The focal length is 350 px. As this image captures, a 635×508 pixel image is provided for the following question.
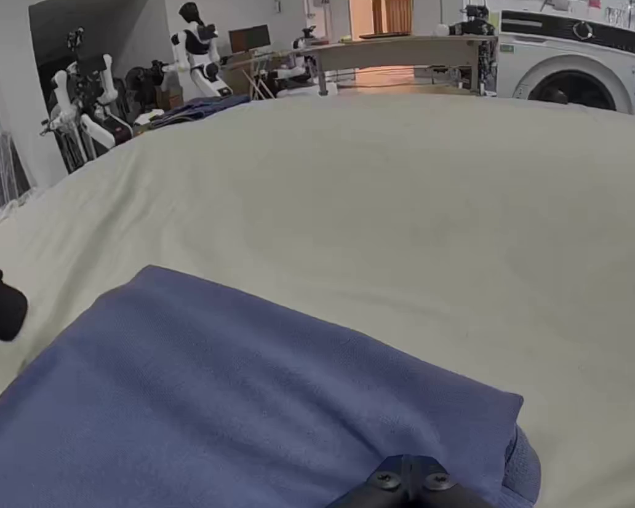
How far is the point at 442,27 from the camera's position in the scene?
217.2 cm

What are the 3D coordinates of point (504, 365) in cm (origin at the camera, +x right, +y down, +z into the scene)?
(8.5, 5.1, 13.9)

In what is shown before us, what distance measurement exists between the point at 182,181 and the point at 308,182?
8.09 inches

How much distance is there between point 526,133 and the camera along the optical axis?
1.394 feet

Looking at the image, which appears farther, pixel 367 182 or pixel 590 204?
pixel 367 182

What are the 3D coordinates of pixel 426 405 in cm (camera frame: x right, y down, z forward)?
(3.8, 5.5, 11.5)

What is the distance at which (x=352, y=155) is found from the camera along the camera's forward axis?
41.8cm

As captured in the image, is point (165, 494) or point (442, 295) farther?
point (442, 295)

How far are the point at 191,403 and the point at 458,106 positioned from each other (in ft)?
2.202

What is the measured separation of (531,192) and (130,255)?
378 millimetres

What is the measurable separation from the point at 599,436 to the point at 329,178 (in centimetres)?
32.3

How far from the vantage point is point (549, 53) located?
910mm

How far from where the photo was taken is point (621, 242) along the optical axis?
0.191m

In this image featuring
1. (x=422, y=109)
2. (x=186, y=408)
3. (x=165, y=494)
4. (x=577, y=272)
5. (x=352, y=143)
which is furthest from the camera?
(x=422, y=109)

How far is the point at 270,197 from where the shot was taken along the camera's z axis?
1.140 feet

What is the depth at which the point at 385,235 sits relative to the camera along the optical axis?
249mm

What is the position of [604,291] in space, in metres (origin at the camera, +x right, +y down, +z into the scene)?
(0.169, 0.017, 0.158)

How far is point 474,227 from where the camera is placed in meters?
0.237

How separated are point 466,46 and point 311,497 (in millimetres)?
1513

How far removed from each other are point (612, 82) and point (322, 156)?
1166mm

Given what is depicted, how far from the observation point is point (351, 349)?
144 mm

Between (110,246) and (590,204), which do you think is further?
(110,246)

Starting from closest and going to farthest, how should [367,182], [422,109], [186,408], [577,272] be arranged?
[186,408]
[577,272]
[367,182]
[422,109]
